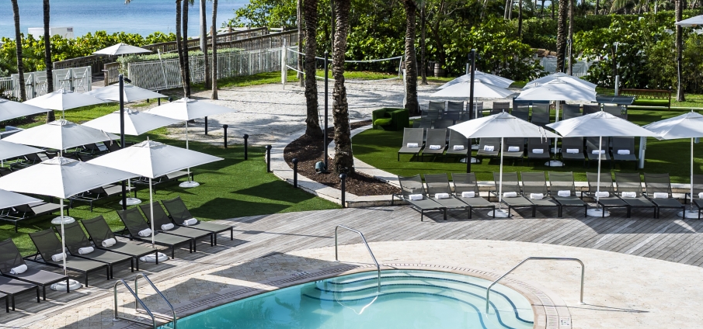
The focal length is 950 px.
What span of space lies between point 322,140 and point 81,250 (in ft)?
38.4

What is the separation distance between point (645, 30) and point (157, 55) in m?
21.8

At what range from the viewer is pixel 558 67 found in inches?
1378

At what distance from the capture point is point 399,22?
162 ft

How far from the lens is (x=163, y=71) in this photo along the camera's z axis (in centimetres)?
4055

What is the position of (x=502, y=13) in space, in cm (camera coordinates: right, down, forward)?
(1136, -1153, 7499)

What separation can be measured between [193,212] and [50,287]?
212 inches

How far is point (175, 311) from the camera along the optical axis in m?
14.4

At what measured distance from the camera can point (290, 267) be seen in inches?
662

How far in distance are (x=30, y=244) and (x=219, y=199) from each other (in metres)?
5.06

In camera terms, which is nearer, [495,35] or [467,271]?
[467,271]

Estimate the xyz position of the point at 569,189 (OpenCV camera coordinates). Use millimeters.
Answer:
(4766, 563, 21909)

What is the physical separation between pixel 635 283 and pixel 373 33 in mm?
35296

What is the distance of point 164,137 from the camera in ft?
96.8

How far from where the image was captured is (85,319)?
1390cm

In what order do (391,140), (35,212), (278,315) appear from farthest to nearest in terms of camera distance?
(391,140) > (35,212) > (278,315)

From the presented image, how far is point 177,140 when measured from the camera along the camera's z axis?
28932 millimetres

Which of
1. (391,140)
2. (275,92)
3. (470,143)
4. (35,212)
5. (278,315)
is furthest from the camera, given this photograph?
(275,92)

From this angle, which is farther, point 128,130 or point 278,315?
point 128,130

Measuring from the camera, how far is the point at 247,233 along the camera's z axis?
62.6 ft

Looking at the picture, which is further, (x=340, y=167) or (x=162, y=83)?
(x=162, y=83)

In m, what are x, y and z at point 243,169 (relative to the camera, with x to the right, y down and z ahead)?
(-2.85, 0.13, 24.89)

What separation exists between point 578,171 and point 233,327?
13122 mm
